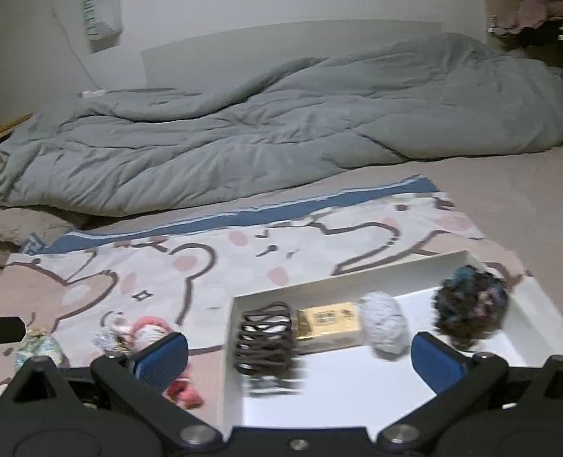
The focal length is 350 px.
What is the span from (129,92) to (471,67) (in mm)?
1182

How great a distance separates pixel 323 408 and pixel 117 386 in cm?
29.1

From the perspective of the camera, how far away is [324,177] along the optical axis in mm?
819

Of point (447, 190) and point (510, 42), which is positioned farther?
point (510, 42)

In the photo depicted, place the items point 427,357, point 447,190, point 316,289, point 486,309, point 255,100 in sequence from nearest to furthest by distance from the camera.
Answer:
point 427,357 < point 486,309 < point 316,289 < point 447,190 < point 255,100

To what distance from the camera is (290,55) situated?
1180 mm

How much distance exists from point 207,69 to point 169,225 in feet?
2.462

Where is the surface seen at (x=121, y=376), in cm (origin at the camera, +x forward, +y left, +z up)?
(7.3, 4.0, -3.5)

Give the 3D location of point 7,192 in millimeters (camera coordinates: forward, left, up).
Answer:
(678, 703, 105)

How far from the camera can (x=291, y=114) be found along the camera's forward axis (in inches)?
35.78

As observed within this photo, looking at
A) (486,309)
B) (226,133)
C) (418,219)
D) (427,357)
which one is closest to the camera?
(427,357)

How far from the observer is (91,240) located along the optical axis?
27.06 inches

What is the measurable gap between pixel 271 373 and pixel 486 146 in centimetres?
80.6

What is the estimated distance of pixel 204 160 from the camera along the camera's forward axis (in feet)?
2.683

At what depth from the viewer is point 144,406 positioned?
0.202ft

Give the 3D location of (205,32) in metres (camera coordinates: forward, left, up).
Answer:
(1.121, 0.290, 0.728)

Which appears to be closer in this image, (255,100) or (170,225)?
(170,225)

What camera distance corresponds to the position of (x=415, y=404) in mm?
289

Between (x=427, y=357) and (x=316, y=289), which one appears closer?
(x=427, y=357)

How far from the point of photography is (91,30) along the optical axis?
3.203 feet

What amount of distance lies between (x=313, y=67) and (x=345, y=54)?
0.118 m

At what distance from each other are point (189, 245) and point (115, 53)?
3.271 feet

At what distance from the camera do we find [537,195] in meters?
0.601
